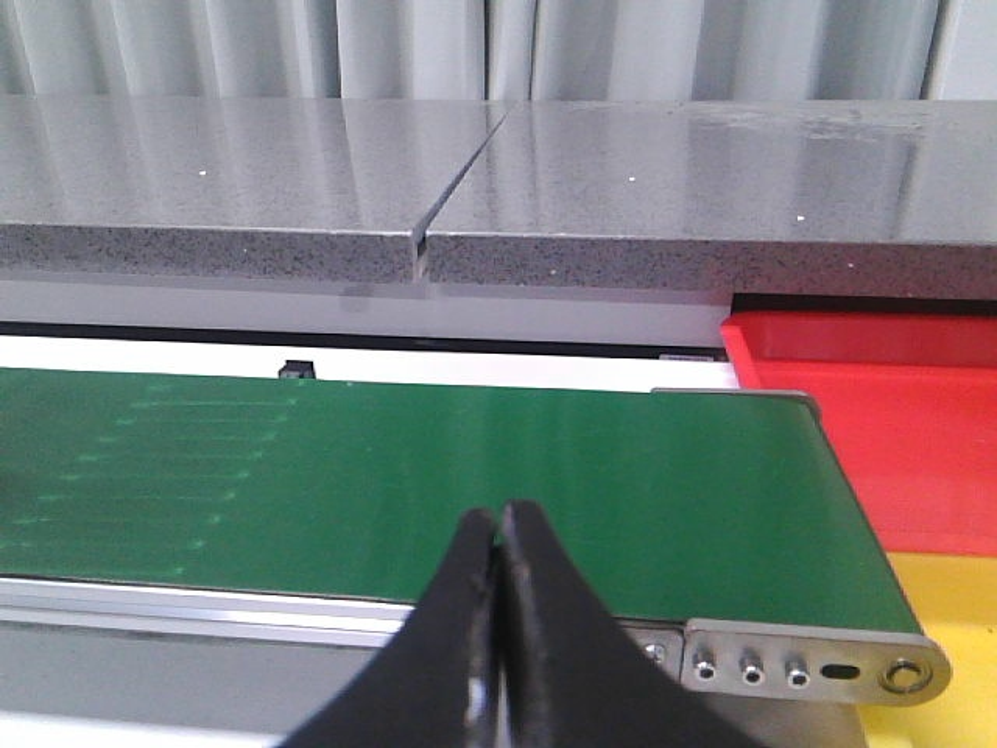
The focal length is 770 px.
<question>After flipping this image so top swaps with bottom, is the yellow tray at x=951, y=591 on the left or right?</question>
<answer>right</answer>
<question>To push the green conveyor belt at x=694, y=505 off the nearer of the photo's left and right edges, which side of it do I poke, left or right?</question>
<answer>left</answer>
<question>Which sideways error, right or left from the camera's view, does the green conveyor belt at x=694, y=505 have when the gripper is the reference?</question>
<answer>right</answer>
